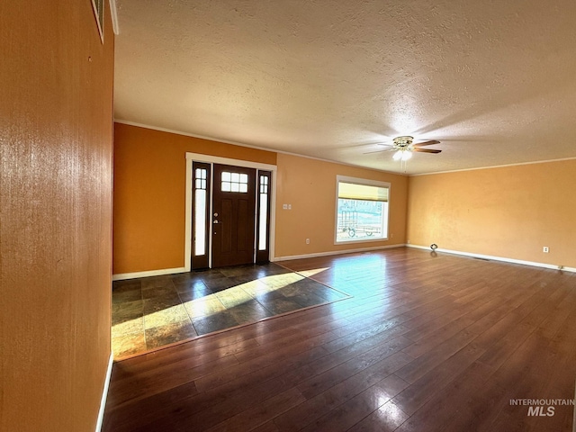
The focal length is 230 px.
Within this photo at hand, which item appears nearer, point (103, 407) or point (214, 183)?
point (103, 407)

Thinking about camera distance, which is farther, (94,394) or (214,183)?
(214,183)

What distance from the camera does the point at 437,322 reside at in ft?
8.21

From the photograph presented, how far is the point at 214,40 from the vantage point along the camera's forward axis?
1.75 m

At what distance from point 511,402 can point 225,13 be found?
10.5 ft

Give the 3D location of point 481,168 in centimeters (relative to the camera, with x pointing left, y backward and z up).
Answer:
(-506, -598, 124)

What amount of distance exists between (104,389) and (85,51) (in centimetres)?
186

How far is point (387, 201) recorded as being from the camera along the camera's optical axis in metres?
7.25

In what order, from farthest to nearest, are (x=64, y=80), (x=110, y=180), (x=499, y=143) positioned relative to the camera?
1. (x=499, y=143)
2. (x=110, y=180)
3. (x=64, y=80)

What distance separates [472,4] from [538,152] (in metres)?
4.79

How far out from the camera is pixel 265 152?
16.0ft

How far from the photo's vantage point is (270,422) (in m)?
1.33

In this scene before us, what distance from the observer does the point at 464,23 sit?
149cm

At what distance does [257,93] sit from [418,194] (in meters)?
6.75

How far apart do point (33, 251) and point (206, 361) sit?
66.5 inches

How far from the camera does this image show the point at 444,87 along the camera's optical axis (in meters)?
2.24

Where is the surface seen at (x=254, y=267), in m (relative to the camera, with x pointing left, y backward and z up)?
(0.67, -4.54, -1.03)

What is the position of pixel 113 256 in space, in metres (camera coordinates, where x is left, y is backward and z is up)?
(2.69, -3.53, -0.62)

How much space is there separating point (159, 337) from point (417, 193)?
25.7ft

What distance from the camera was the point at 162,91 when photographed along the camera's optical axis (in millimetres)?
2537

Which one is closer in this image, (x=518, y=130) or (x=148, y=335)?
(x=148, y=335)

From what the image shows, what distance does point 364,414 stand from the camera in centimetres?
139

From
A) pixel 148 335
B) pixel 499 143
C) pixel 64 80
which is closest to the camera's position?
pixel 64 80
